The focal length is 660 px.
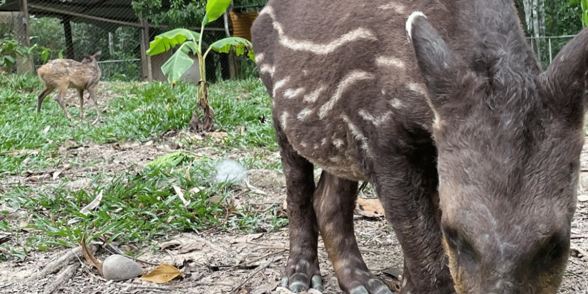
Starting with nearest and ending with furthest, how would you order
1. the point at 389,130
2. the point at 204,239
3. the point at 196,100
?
the point at 389,130
the point at 204,239
the point at 196,100

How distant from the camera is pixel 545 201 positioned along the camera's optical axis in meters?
1.85

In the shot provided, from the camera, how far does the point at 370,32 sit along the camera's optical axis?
8.79ft

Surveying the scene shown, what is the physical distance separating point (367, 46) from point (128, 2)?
13.4m

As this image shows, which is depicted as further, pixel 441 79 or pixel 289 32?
pixel 289 32

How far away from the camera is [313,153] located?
3.16 m

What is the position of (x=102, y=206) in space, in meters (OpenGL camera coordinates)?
(-1.30, -0.40, -4.49)

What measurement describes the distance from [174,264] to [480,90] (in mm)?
2151

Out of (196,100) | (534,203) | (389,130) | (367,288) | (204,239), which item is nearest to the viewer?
(534,203)

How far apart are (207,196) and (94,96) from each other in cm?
634

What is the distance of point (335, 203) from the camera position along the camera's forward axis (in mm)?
3469

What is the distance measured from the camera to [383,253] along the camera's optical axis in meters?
3.84

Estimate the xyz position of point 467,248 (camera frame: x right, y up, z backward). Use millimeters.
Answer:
(505, -296, -1936)

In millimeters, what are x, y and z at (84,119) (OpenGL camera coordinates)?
(-3060, 408, -9680)

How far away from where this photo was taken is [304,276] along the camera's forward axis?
3332 mm

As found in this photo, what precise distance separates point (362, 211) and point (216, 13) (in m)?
3.60

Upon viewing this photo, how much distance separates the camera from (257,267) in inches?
141

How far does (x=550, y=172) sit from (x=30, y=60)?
40.2 feet

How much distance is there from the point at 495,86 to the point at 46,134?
6441 mm

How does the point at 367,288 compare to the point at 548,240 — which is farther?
the point at 367,288

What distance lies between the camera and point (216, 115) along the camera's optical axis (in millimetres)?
7812

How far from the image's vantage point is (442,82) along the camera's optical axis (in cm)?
203
